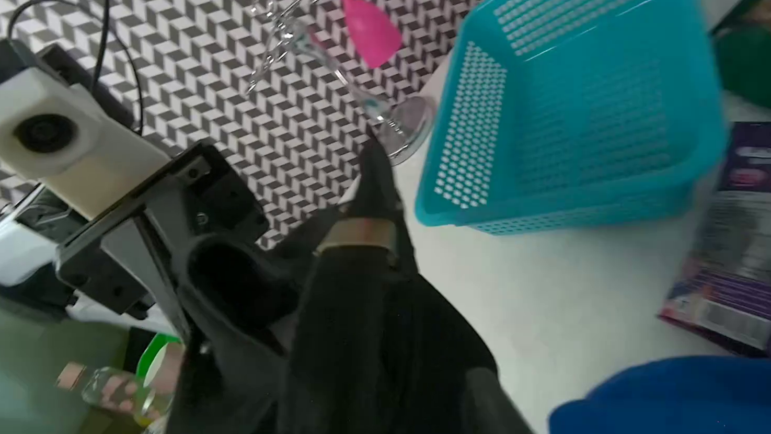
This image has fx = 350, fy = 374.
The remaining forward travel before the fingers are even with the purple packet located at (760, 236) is 0.140 m.
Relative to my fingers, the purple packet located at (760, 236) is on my right.
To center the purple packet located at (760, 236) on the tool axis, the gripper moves 0.274 m right and 0.051 m down.
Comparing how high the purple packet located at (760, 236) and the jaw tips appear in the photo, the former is higher.
